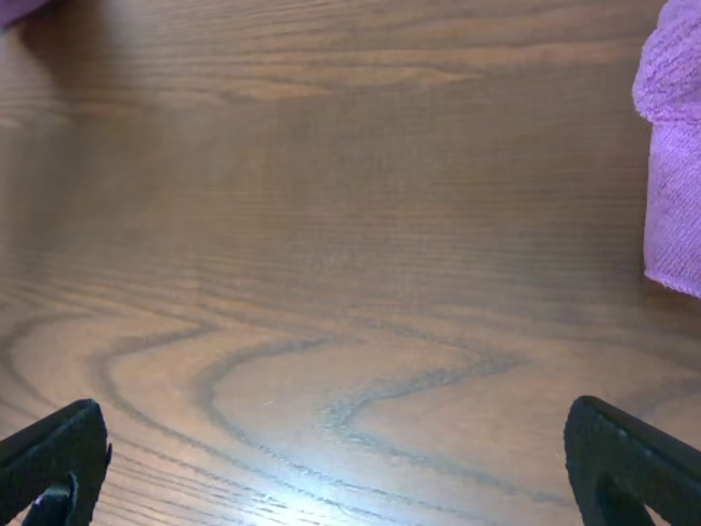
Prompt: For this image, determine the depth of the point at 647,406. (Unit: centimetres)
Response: 23.1cm

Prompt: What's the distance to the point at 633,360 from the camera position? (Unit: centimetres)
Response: 23.8cm

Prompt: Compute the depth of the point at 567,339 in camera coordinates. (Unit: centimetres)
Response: 25.0cm

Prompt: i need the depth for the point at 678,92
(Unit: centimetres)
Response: 23.2cm

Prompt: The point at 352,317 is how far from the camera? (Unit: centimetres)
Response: 29.1cm

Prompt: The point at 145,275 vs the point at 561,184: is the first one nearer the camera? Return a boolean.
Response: false

